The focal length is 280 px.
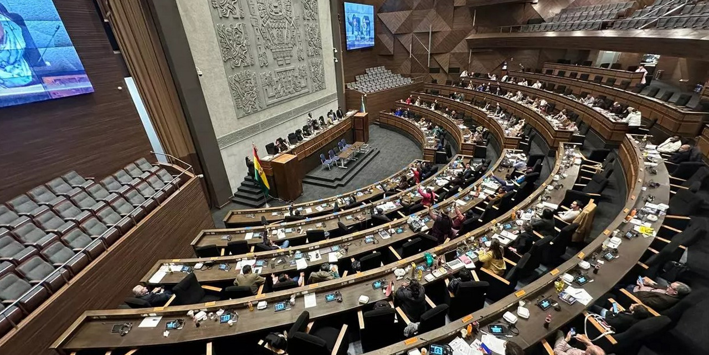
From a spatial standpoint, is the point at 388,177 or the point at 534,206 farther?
the point at 388,177

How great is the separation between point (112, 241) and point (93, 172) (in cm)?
276

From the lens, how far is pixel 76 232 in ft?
16.9

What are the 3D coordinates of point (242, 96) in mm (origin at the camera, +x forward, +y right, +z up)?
(10242, -4072, 2941)

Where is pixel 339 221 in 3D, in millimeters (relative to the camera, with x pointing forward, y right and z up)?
(6609, -346, -1037)

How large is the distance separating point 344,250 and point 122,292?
164 inches

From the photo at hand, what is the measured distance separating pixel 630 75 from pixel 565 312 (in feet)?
43.0

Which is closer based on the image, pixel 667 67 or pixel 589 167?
pixel 589 167

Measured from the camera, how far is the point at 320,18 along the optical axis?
1369 cm

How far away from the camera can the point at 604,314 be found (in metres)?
3.79

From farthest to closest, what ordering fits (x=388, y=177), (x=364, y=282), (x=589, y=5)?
(x=589, y=5) > (x=388, y=177) > (x=364, y=282)

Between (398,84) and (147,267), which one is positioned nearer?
(147,267)

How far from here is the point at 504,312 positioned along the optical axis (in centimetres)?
381

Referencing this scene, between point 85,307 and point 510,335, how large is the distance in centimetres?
632

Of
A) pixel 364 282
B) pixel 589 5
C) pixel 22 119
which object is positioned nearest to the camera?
pixel 364 282

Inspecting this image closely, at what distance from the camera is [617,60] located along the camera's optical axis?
14.6 metres

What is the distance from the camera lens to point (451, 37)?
1880 centimetres

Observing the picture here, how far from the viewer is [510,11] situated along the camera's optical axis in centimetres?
1734

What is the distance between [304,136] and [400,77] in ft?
37.9

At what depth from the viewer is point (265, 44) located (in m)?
10.8

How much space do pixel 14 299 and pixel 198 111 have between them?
630 cm

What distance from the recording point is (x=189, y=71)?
8484mm

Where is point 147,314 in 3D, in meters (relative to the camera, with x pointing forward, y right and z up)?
(4.20, -3.10, -2.05)
